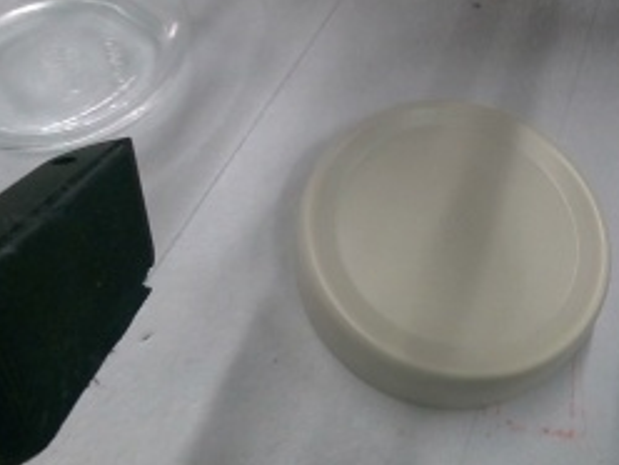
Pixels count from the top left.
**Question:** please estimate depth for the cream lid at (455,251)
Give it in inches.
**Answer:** Looks like 5 in.

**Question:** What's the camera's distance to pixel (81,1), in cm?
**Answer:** Somewhere near 20 cm.

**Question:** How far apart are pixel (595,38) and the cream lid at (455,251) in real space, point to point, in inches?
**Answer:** Around 5 in, point to point.

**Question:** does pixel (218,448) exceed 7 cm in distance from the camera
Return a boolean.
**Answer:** true

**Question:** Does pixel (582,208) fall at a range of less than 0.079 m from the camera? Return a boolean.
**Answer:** false

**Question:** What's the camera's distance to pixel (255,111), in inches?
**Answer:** Estimated at 7 in.

